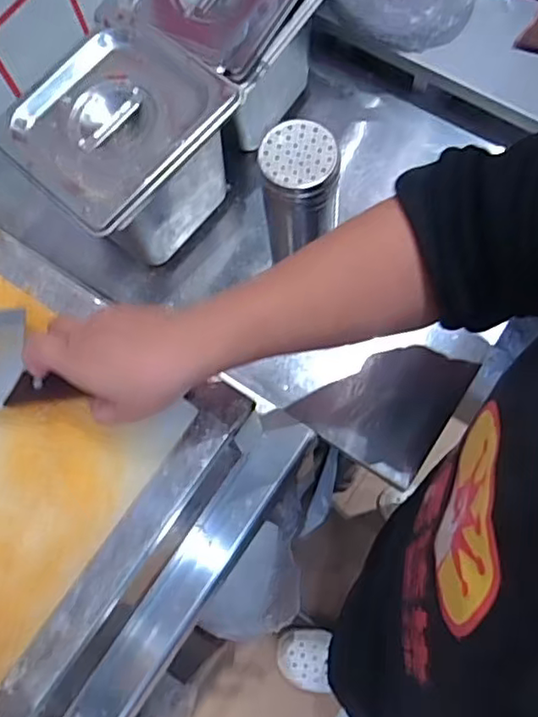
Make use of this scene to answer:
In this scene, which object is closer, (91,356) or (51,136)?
(91,356)

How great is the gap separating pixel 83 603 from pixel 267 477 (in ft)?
0.668

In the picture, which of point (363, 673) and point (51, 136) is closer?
point (51, 136)

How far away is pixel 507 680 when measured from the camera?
24.6 centimetres

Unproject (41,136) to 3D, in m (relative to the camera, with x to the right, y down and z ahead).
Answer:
(-0.199, -0.194, 0.549)

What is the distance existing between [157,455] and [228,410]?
6.3 cm

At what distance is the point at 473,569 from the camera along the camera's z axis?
28.2 cm

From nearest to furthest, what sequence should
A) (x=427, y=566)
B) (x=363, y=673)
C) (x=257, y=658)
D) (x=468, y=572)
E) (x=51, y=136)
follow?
(x=468, y=572)
(x=427, y=566)
(x=51, y=136)
(x=363, y=673)
(x=257, y=658)

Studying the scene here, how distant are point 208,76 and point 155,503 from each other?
1.191 ft

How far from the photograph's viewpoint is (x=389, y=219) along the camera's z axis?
1.267 ft

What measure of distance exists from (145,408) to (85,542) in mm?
117

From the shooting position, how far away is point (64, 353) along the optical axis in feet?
1.331

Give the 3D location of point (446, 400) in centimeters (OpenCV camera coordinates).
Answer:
(20.0, 4.7, 67.9)

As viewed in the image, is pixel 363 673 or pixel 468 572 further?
pixel 363 673

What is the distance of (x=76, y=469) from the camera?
0.463 m

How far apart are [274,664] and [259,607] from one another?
0.305 meters

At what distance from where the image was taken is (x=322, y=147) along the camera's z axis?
459mm

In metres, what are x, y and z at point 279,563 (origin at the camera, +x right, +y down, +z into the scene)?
(0.018, 0.337, 1.004)

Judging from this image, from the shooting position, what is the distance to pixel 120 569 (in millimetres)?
445

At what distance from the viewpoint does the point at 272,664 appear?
1181 millimetres

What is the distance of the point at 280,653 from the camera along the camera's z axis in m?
1.166

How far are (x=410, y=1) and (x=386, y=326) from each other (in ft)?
1.320

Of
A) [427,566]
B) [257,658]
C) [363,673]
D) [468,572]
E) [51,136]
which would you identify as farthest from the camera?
[257,658]
